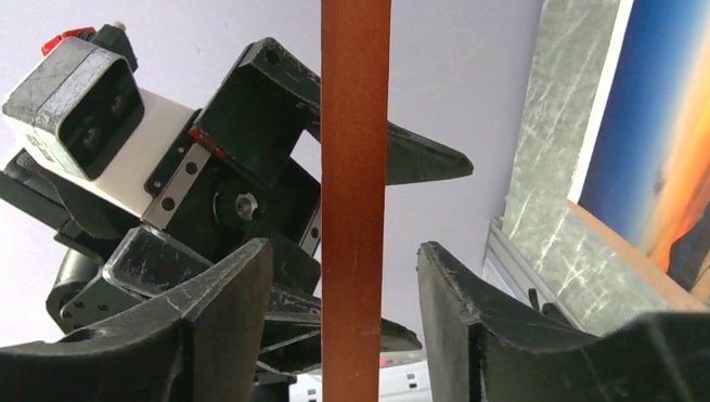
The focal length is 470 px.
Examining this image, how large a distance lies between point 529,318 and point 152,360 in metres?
0.060

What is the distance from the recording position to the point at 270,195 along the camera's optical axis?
0.253 metres

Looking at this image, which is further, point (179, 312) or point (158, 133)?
point (158, 133)

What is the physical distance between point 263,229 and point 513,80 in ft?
1.783

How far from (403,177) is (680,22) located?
32.2 centimetres

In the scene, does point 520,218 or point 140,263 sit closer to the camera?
point 140,263

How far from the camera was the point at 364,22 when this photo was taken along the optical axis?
0.113 meters

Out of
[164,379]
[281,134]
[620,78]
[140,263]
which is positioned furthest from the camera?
[620,78]

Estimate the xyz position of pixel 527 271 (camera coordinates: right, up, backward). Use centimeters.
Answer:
(24.9, -10.1, -67.7)

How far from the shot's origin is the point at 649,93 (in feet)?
1.409

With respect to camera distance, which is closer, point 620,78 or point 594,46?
point 620,78

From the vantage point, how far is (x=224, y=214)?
233mm

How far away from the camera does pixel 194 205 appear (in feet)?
0.727

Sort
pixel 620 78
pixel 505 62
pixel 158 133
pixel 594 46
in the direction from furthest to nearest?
pixel 505 62
pixel 594 46
pixel 620 78
pixel 158 133

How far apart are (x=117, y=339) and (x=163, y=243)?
12.5 cm

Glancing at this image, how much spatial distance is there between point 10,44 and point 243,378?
667mm

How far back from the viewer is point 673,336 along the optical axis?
0.106ft

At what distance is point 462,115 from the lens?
0.685m

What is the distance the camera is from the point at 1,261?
720 mm

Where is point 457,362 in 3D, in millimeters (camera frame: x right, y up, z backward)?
(18, -28, -81)

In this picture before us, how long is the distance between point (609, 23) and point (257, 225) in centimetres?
45.1

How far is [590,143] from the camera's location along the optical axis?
520 mm

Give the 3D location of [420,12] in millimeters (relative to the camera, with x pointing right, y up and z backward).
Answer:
(86, 250, -613)
